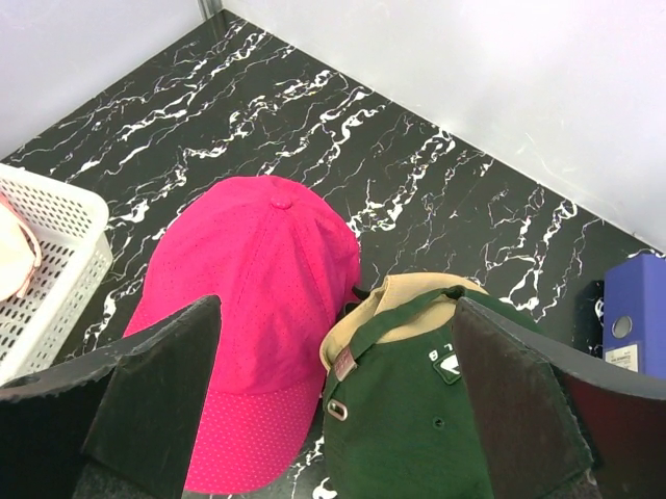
Input: In the camera's view, should the gripper head right or left to get from the green hat at 401,439 to the pink hat at 260,243?
Output: Left.
Input: If the camera image is displayed rotated a half-turn, which side, left or right, would the green hat at 401,439 be on relative to the pink hat at 260,243?
Output: Left.
Input: Using top-left origin pixel coordinates, which of the pink hat at 260,243 or the green hat at 401,439 has the minimum vertical coordinate?
Output: The pink hat.
